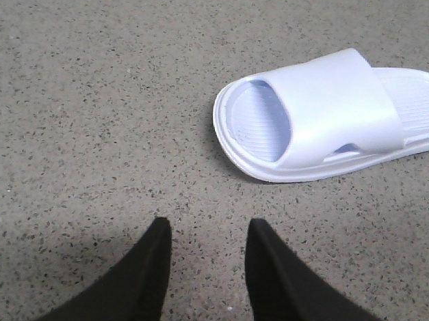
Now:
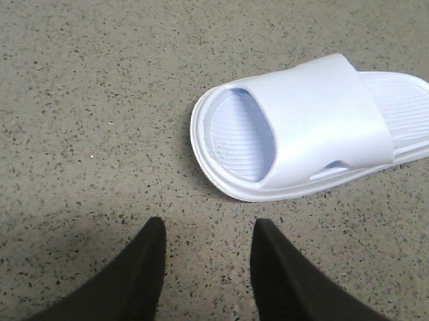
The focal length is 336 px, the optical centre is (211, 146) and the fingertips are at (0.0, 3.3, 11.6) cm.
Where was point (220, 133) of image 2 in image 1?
[240, 119]
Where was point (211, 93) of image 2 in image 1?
[233, 84]
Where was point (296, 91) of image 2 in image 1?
[311, 80]
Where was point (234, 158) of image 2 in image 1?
[252, 141]
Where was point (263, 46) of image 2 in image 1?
[281, 46]
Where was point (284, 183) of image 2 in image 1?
[299, 163]
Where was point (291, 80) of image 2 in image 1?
[308, 72]
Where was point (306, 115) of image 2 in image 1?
[320, 102]
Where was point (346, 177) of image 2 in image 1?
[359, 163]
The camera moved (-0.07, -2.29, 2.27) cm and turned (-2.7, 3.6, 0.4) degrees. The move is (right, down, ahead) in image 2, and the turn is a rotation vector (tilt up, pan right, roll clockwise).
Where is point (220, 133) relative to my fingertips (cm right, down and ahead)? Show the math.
In image 1: (240, 119)
Lens distortion: small
Without the rotation = (240, 119) rotated by (2.7, -3.6, -0.4) degrees = (219, 103)
Parallax in y = 103 - 133 = -30 px
Pixels from centre = 103 - 146 = -43 px
Depth = (focal length * move down - pixels from centre * move ahead) / parallax = (336 * (-2.29) - (-43) * 2.27) / (-30) = (-769.44 - (-97.61)) / (-30) = -671.83 / (-30) = 22.4 cm
Right of the camera = (x - centre x) * depth / focal length = (220 - 211) * 22.4 / 336 = 0.6 cm
Down from the camera = (y - centre y) * depth / focal length = (133 - 146) * 22.4 / 336 = -0.9 cm
From the fingertips = (right, down, depth) - fingertips = (0.6, -0.9, 22.4) - (0.0, 3.3, 11.6) = (0.6, -4.2, 10.8) cm
Would closing now pinch that exact spot? no
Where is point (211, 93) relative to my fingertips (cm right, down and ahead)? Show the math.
In image 1: (233, 84)
Lens distortion: small
Without the rotation = (233, 84) rotated by (2.7, -3.6, -0.4) degrees = (211, 68)
Parallax in y = 68 - 93 = -25 px
Pixels from centre = 68 - 146 = -78 px
Depth = (focal length * move down - pixels from centre * move ahead) / parallax = (336 * (-2.29) - (-78) * 2.27) / (-25) = (-769.44 - (-177.06)) / (-25) = -592.38 / (-25) = 23.7 cm
Right of the camera = (x - centre x) * depth / focal length = (211 - 211) * 23.7 / 336 = 0.0 cm
Down from the camera = (y - centre y) * depth / focal length = (93 - 146) * 23.7 / 336 = -3.7 cm
From the fingertips = (right, down, depth) - fingertips = (0.0, -3.7, 23.7) - (0.0, 3.3, 11.6) = (0.0, -7.0, 12.1) cm
Would closing now pinch that exact spot? no
